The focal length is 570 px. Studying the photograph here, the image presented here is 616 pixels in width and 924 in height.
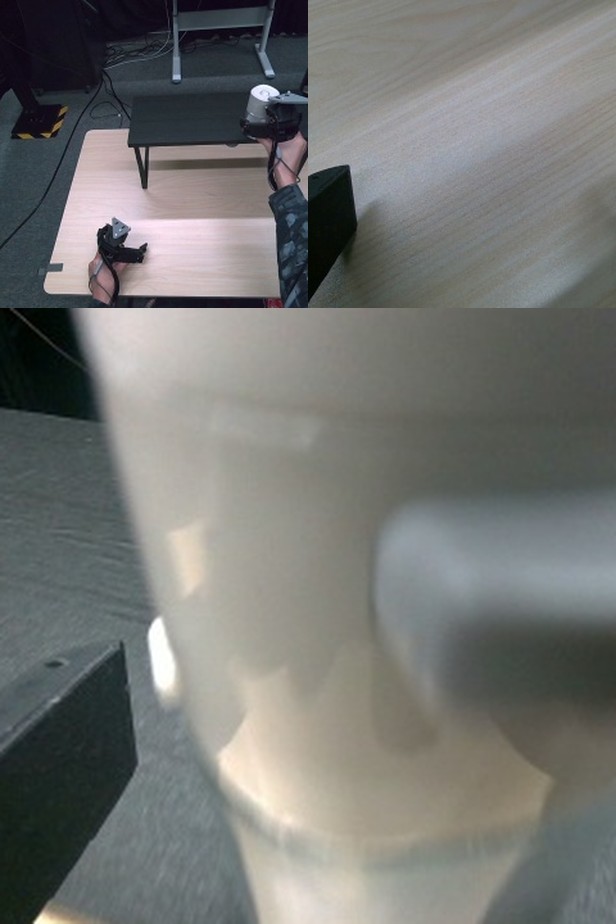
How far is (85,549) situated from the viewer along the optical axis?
262 mm

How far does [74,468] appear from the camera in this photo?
1.035ft

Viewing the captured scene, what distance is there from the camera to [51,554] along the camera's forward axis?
0.855 feet

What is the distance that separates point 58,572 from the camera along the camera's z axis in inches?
9.85
